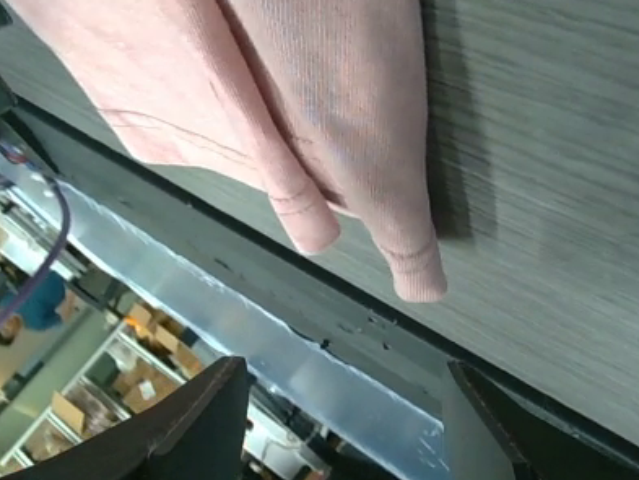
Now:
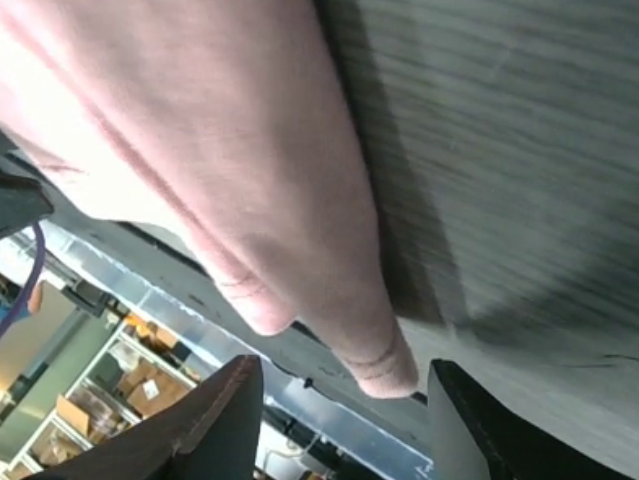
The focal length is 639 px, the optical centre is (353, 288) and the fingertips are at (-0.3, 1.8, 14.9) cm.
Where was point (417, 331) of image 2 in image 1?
[446, 249]
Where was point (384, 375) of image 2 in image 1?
[420, 271]
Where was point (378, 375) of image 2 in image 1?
[415, 270]
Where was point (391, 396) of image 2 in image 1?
[422, 299]
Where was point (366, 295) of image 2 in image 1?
[414, 184]
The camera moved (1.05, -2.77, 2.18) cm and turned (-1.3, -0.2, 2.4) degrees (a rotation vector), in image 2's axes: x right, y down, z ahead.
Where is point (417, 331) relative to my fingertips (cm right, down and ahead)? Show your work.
Match in image 1: (446, 249)
Lens distortion: small
With the camera's turn undone = (446, 249) rotated by (1.3, 0.2, -2.4) degrees = (446, 230)
Shift in y = 230 − 331 = -101 px
Pixels from centre = 230 − 288 = -58 px
Depth = (focal length × move down − pixels from centre × move ahead) ÷ shift = (639 × (-2.77) − (-58) × 2.18) ÷ (-101) = (-1770.03 − (-126.44)) ÷ (-101) = -1643.59 ÷ (-101) = 16.3 cm
Right of the camera = (x − centre x) × depth ÷ focal length = (417 − 353) × 16.3 ÷ 639 = 1.6 cm
Down from the camera = (y − centre y) × depth ÷ focal length = (331 − 288) × 16.3 ÷ 639 = 1.1 cm
Offset = (right, down, depth) − fingertips = (1.6, 1.1, 16.3) − (-0.3, 1.8, 14.9) = (1.9, -0.7, 1.4) cm
Is that point where the fingertips would close? maybe
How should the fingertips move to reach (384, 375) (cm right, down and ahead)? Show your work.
Match in image 1: (420, 271)
Lens distortion: small
With the camera's turn undone = (420, 271) rotated by (1.3, 0.2, -2.4) degrees = (421, 254)
Shift in y = 254 − 375 = -121 px
Pixels from centre = 254 − 288 = -34 px
Depth = (focal length × move down − pixels from centre × move ahead) ÷ shift = (639 × (-2.77) − (-34) × 2.18) ÷ (-121) = (-1770.03 − (-74.12)) ÷ (-121) = -1695.91 ÷ (-121) = 14.0 cm
Right of the camera = (x − centre x) × depth ÷ focal length = (384 − 353) × 14.0 ÷ 639 = 0.7 cm
Down from the camera = (y − centre y) × depth ÷ focal length = (375 − 288) × 14.0 ÷ 639 = 1.9 cm
Offset = (right, down, depth) − fingertips = (0.7, 1.9, 14.0) − (-0.3, 1.8, 14.9) = (1.0, 0.1, -0.9) cm
Is that point where the fingertips would close? yes
